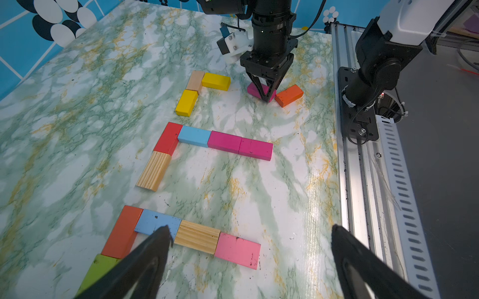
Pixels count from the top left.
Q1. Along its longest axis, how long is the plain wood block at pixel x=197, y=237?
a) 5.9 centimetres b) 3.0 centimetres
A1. a

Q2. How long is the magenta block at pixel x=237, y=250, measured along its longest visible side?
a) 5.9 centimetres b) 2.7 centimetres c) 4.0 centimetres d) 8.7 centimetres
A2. a

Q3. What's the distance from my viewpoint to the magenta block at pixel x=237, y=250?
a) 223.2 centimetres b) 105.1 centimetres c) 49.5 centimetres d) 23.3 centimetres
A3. d

